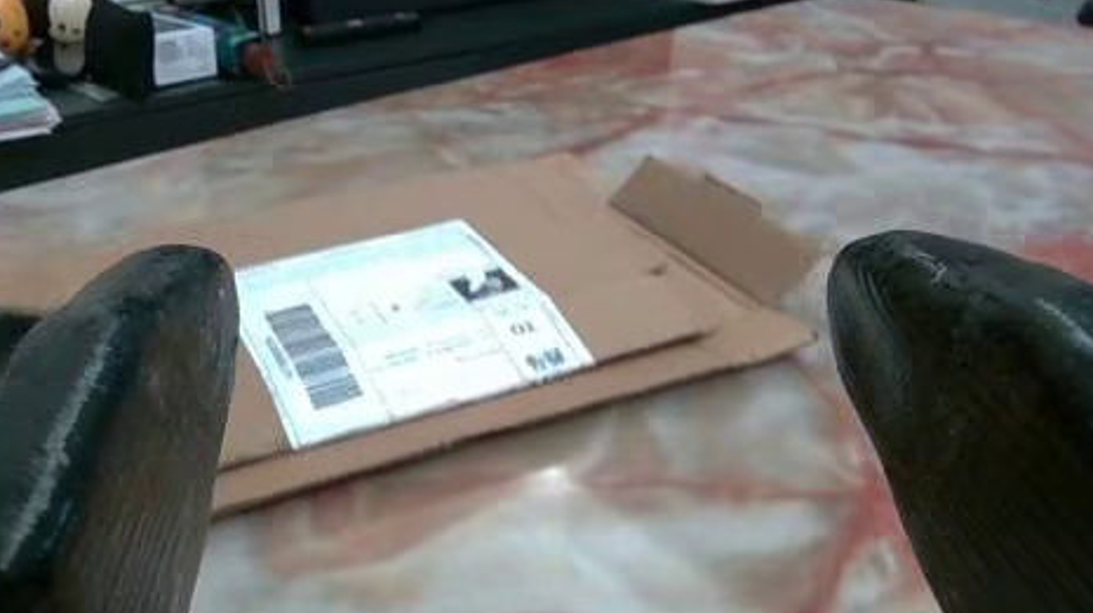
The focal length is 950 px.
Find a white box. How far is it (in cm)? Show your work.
Location: (179, 43)
Edge pixels: (153, 49), (215, 49)
Apparent size = 215 - 153 = 62 px
True size ~ 7.5 cm
Distance from the camera = focal length * true size / apparent size = 950 * 7.5 / 62 = 114.9 cm
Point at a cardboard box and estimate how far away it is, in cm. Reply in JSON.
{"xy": [666, 275], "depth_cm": 35.3}
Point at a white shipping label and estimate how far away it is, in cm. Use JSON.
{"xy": [372, 334], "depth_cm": 30.9}
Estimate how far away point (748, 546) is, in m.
0.230
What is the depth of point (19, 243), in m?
0.405
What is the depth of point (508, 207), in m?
0.389
